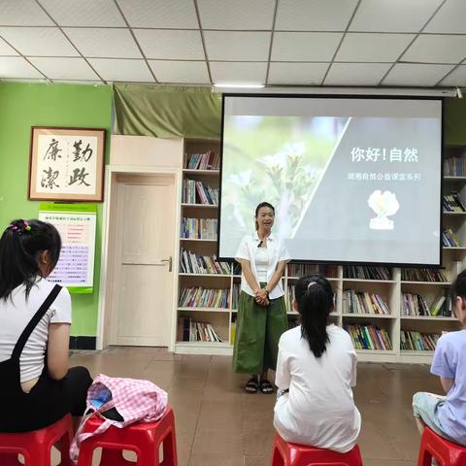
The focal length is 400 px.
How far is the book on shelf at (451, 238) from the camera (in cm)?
400.8
